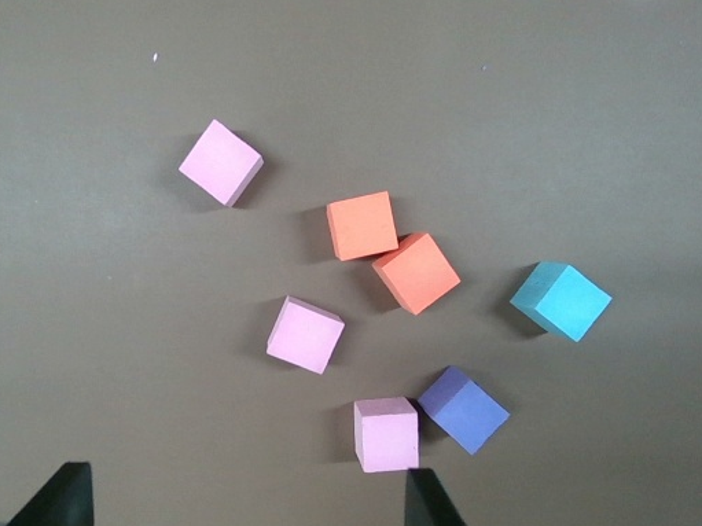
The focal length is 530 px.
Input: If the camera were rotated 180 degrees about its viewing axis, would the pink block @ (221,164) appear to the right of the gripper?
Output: Yes.
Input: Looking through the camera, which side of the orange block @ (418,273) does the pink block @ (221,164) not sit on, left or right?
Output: Right.
